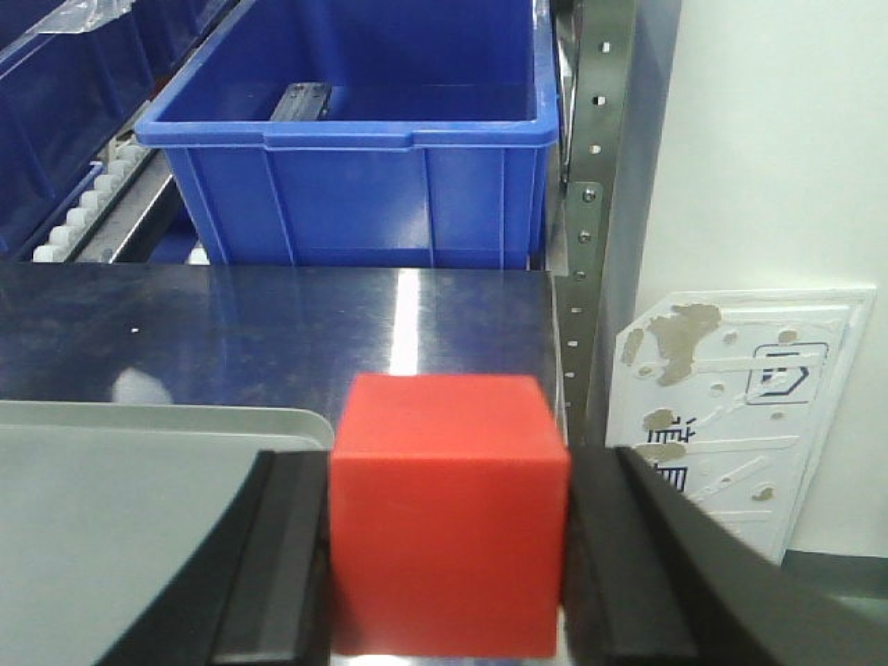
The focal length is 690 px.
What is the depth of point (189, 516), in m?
0.404
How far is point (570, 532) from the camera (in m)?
0.112
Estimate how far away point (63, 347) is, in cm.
55.3
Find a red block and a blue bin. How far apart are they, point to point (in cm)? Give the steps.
Red block: at (451, 465), depth ≈ 9.1 cm
Blue bin: at (421, 172), depth ≈ 57.9 cm
Difference across the image ≈ 13.9 cm
Depth difference = 57.9 - 9.1 = 48.8 cm
Distance = sqrt(difference across the image^2 + depth difference^2) = sqrt(13.9^2 + 48.8^2) = 50.7 cm
